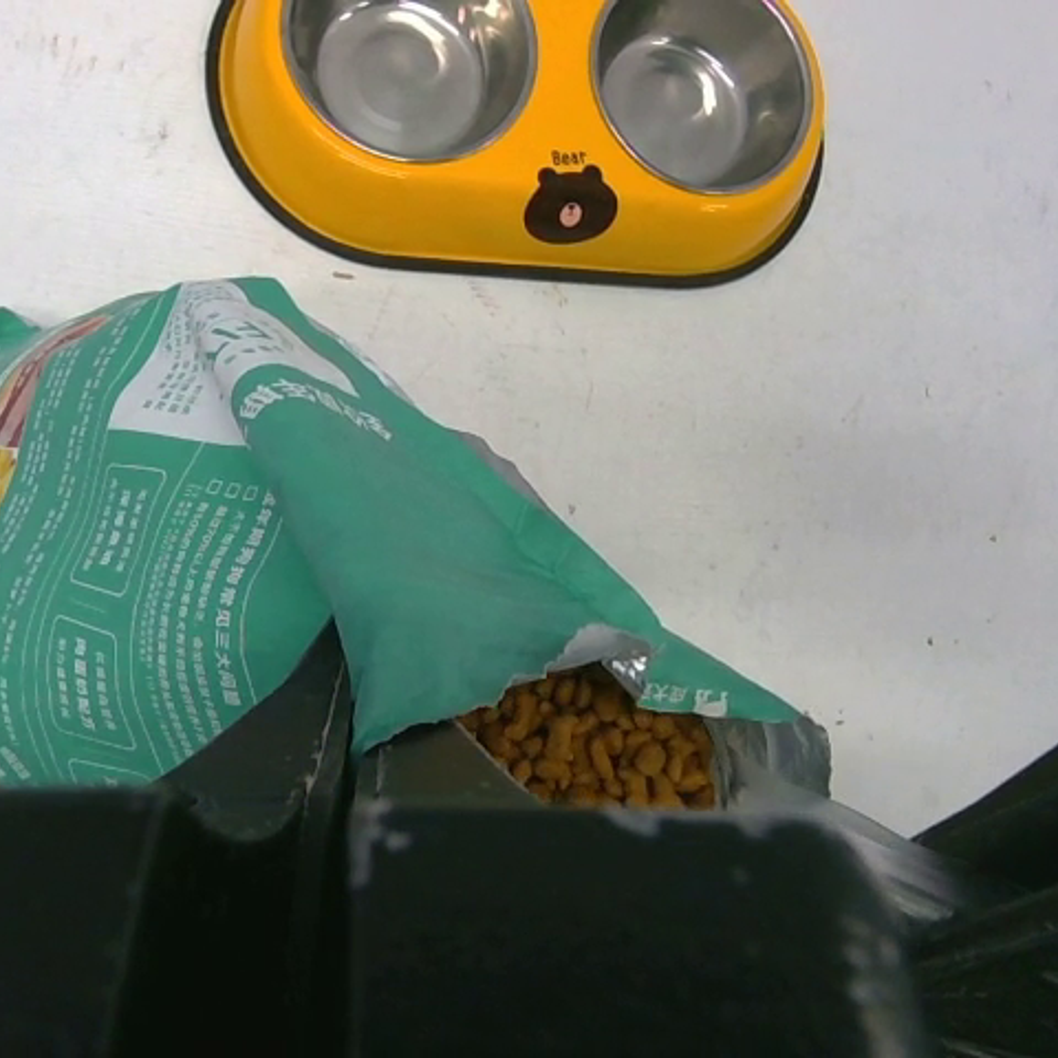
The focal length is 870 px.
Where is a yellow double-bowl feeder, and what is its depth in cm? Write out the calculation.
Pixel: (521, 201)
Edge pixels: (221, 142), (823, 142)
Size in the image = 823 - 221 = 602 px
Physical size ≈ 34.9 cm
Distance = focal length · physical size / size in the image = 870 · 34.9 / 602 = 50.4 cm
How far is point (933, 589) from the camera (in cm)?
54.0
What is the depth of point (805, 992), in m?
0.03
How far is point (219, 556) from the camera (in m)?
0.15
